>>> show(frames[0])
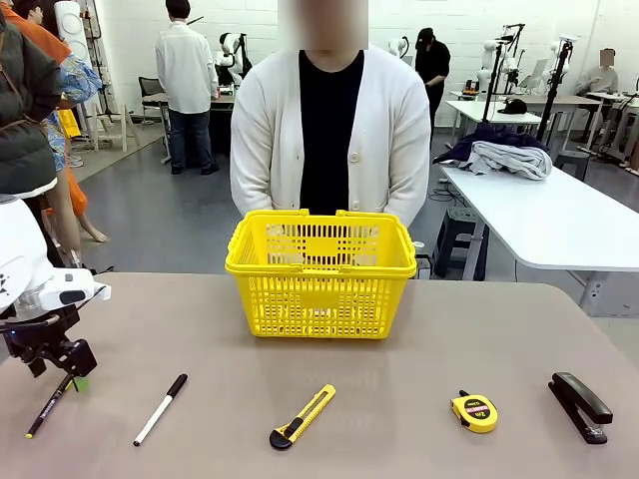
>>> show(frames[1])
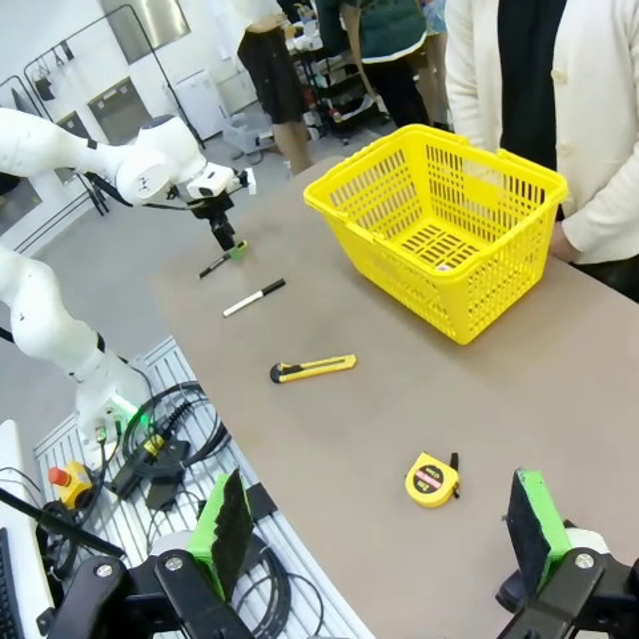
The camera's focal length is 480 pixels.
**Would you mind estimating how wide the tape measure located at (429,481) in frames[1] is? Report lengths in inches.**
2.6in

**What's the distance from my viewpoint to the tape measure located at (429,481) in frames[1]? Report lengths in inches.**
22.6in

